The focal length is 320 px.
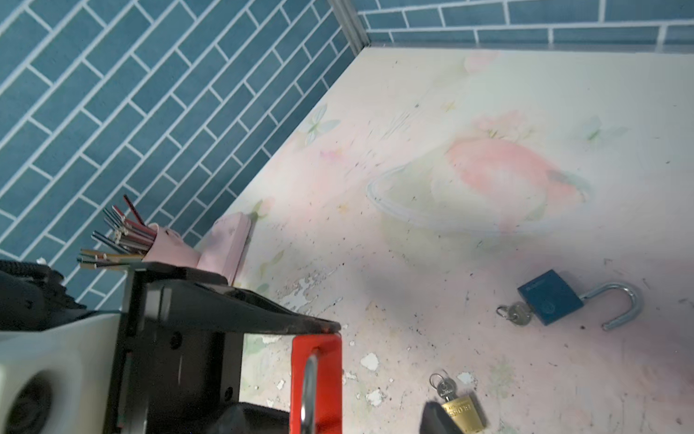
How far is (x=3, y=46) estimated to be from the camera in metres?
0.46

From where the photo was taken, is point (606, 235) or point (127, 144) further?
point (127, 144)

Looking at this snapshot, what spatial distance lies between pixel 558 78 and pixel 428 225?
247 mm

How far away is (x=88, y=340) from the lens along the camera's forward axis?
0.12 meters

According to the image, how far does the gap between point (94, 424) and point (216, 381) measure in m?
0.06

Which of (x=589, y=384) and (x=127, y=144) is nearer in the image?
(x=589, y=384)

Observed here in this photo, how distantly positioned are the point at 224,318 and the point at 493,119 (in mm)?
441

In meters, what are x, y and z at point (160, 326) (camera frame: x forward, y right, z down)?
(0.139, -0.087, 0.048)

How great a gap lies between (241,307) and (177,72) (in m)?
0.62

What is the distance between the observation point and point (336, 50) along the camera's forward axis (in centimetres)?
80.0

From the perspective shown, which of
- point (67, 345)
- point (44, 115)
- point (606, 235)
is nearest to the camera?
point (67, 345)

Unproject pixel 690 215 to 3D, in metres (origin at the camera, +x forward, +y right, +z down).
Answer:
(0.290, 0.293, 0.000)

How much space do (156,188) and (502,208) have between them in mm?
648

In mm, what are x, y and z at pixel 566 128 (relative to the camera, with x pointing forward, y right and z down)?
(394, 254, -95)

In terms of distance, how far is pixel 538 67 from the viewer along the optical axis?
46.8 centimetres

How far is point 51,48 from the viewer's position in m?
0.50

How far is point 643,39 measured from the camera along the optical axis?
1.397 ft

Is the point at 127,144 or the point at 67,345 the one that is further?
the point at 127,144

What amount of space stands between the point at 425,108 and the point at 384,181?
0.14 m

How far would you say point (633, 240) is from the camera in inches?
11.76

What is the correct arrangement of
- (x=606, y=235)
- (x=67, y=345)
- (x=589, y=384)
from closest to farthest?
(x=67, y=345) < (x=589, y=384) < (x=606, y=235)

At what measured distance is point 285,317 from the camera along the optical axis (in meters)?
0.14

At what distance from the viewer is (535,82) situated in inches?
17.93
